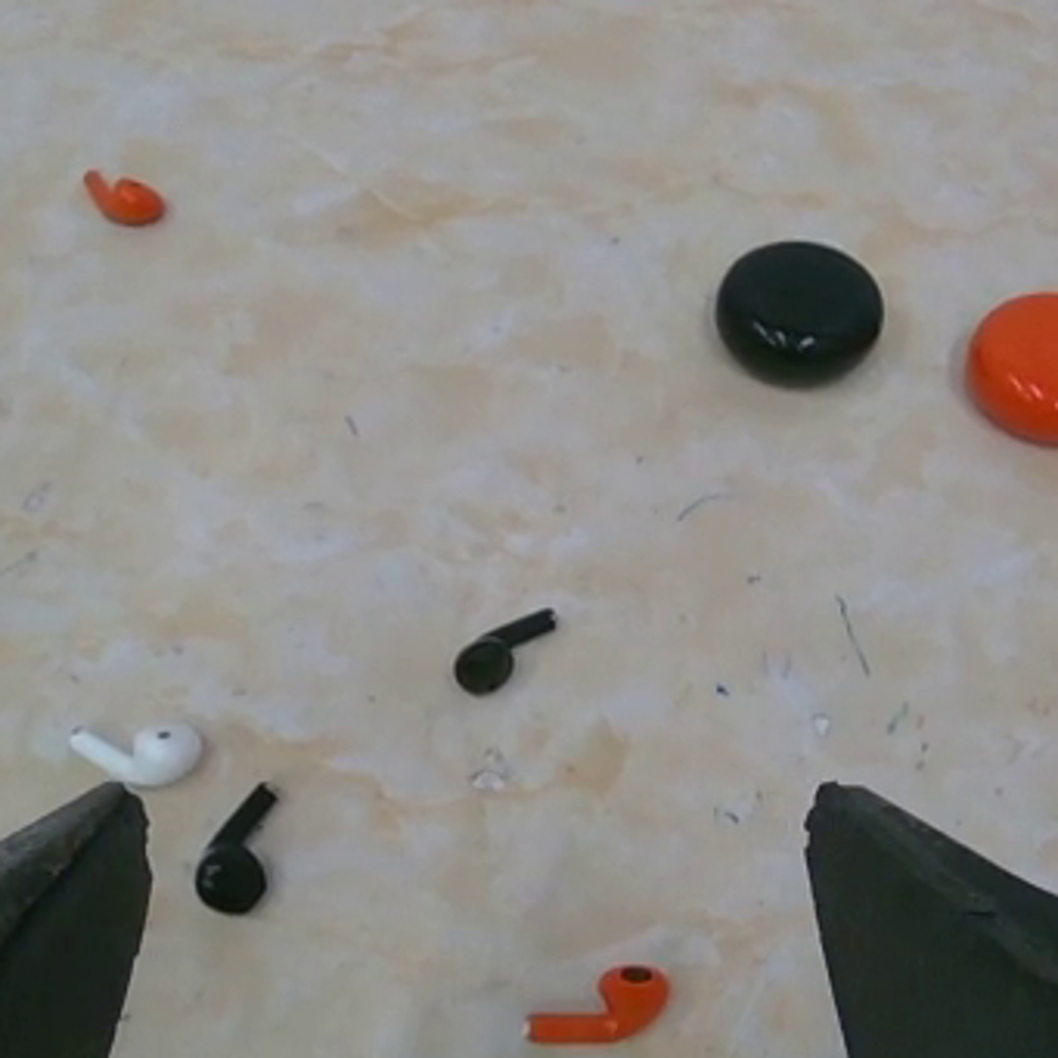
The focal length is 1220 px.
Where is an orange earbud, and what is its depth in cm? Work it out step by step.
Position in the image: (631, 988)
Endpoints: (552, 1044), (661, 978)
Span in pixels = sqrt((661 - 552)**2 + (1044 - 978)**2) = 127 px
True span ~ 2.8 cm
Depth = focal length * true span / span in pixels = 1220 * 2.8 / 127 = 26.9 cm
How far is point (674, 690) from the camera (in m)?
0.309
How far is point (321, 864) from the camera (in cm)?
28.6
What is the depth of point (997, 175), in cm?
40.9
